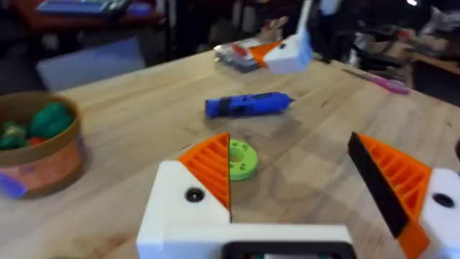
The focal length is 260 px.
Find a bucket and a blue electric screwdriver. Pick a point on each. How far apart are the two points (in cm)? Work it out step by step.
Bucket: at (40, 166), depth ≈ 32.9 cm
Blue electric screwdriver: at (269, 103), depth ≈ 58.7 cm
Gap across the image ≈ 34.6 cm
Depth gap = 58.7 − 32.9 = 25.8 cm
Straight-line distance = √(gap across the image² + depth gap²) = √(34.6² + 25.8²) = 43.2 cm
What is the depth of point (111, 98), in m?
0.58
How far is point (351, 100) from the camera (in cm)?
72.5
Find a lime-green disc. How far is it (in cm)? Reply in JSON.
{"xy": [243, 155], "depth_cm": 46.5}
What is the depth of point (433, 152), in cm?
57.8
